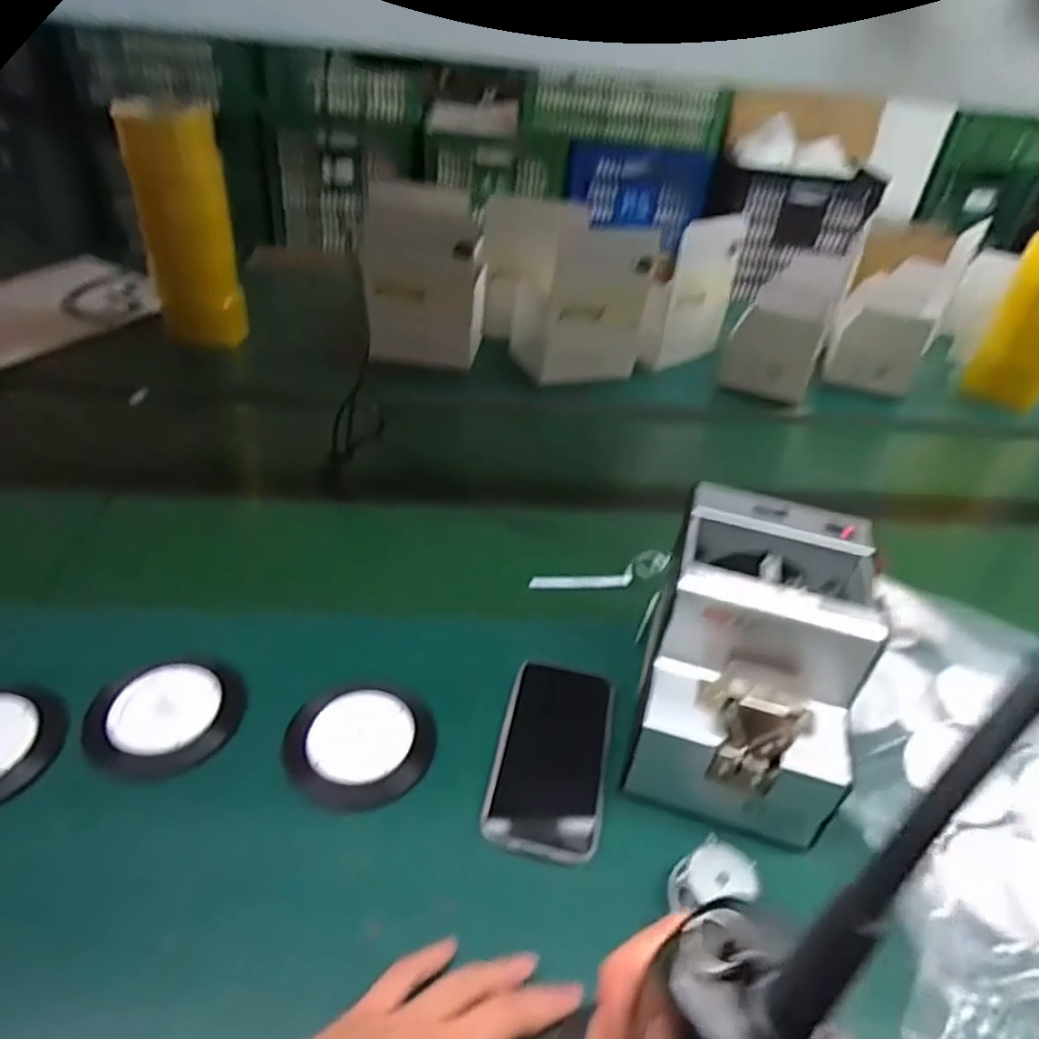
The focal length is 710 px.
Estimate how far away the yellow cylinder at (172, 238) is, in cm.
92.6
